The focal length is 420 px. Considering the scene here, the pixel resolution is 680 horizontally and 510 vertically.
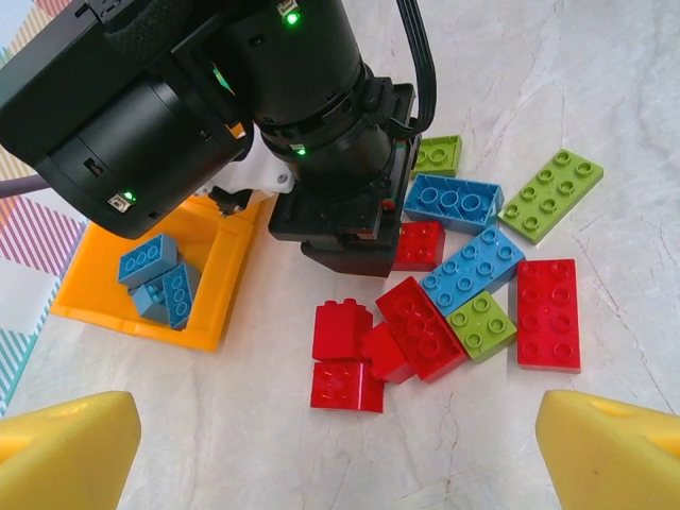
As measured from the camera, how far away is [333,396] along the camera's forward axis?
0.929ft

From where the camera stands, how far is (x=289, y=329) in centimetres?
35.0

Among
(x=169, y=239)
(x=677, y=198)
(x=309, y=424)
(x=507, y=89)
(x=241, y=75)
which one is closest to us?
(x=241, y=75)

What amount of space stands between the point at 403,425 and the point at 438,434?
0.024 m

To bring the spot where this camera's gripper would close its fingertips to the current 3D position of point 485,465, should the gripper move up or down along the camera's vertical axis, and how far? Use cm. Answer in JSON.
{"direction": "down", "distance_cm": 8.7}

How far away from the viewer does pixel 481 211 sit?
0.934ft

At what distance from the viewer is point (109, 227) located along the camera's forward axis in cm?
15.3

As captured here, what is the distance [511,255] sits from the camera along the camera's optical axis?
0.850 ft

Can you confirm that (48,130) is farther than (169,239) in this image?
No

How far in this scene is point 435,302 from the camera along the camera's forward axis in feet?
0.904

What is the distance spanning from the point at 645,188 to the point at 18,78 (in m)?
0.319

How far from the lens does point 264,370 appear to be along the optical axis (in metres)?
0.346

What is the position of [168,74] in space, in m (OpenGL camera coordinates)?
(-0.055, 0.060, -0.137)

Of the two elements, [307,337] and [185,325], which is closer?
[307,337]

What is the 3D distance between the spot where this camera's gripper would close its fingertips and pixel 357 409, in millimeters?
194

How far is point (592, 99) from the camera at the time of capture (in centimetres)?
29.7

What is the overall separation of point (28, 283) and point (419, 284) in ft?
1.850

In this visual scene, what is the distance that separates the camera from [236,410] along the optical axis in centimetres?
34.4

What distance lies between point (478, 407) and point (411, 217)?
14.1 centimetres

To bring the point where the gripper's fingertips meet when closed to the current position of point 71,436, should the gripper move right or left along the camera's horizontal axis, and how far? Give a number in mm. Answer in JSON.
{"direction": "left", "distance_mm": 46}

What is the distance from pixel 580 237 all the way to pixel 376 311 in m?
0.146

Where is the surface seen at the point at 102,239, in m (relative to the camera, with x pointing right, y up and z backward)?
(-0.241, 0.017, -0.432)

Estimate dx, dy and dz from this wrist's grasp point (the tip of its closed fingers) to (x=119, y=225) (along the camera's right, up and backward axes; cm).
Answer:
(-8.0, 4.7, -6.1)

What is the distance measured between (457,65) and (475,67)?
0.018m

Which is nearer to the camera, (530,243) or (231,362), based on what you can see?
(530,243)

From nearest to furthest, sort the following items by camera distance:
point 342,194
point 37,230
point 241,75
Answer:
point 241,75, point 342,194, point 37,230

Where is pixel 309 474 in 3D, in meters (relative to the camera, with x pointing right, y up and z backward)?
(-0.017, -0.153, -0.292)
